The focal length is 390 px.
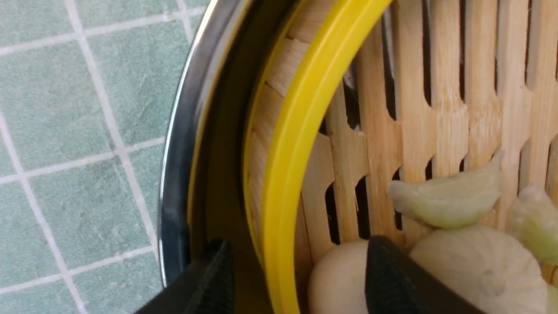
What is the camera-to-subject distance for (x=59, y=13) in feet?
0.491

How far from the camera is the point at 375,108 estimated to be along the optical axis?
0.145 meters

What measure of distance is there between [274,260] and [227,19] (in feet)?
0.212

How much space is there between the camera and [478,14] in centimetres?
14.1

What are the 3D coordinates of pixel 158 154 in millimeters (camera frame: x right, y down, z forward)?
(-56, -4, 173)

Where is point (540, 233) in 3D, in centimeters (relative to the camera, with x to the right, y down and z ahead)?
(10.7, 2.9, 16.8)

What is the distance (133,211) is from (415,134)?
0.125 metres

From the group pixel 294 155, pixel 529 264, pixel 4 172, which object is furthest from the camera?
pixel 4 172

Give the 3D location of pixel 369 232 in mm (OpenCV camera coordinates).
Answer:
(33, 27, 158)

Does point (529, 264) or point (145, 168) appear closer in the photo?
point (529, 264)

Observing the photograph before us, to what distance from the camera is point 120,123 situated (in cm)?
16.5

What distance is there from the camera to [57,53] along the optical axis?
153 millimetres

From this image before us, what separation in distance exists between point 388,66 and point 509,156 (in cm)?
6.5

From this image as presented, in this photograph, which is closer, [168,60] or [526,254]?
[526,254]

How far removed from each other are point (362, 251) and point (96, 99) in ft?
0.395

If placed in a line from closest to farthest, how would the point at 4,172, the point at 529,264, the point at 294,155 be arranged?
the point at 294,155 → the point at 529,264 → the point at 4,172

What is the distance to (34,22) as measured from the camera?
0.149 m

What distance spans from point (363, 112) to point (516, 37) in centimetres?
6.4

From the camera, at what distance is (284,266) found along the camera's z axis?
0.362ft

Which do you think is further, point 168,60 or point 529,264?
point 168,60

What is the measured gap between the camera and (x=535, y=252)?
170mm

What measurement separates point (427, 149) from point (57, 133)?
0.148 meters

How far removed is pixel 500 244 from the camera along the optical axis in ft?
0.469
